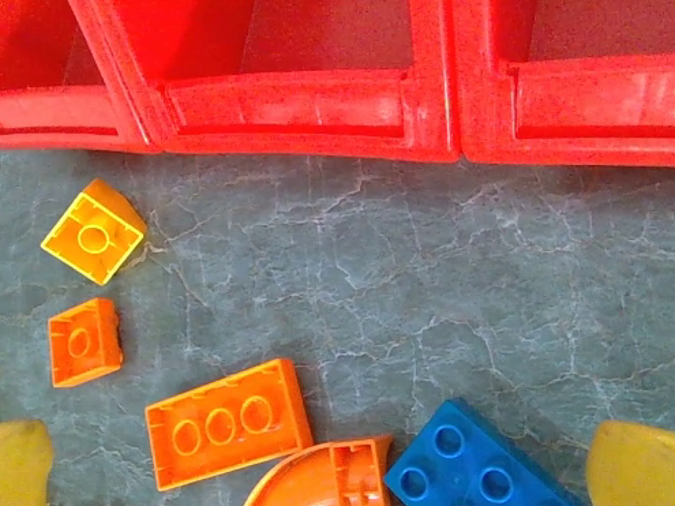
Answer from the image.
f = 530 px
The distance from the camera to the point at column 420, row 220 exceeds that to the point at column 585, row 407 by 1.2 in.
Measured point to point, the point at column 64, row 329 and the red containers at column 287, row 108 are 6.0 in apart.
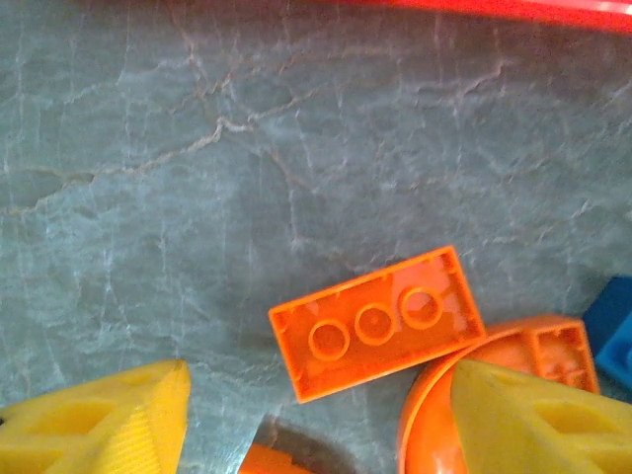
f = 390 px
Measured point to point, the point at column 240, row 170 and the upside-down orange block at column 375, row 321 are 2.9 in apart.
